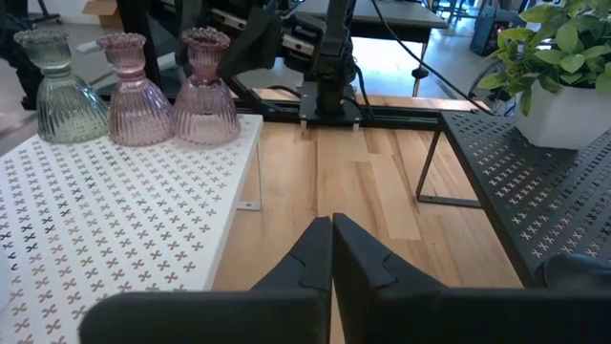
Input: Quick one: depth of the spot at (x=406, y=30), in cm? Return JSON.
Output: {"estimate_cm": 91.1}
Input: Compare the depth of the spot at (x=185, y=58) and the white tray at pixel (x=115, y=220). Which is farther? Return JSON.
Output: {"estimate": "spot at (x=185, y=58)"}
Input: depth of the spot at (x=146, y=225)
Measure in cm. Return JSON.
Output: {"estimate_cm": 20.7}
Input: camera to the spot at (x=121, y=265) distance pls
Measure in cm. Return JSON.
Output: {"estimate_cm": 17.9}
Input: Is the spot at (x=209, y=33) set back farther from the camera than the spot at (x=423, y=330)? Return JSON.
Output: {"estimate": true}
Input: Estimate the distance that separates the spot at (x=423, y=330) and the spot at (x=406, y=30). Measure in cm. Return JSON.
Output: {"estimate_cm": 101.8}
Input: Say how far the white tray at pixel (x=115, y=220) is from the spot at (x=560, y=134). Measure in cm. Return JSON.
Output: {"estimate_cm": 39.8}
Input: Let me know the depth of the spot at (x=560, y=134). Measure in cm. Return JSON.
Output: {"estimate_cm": 30.0}
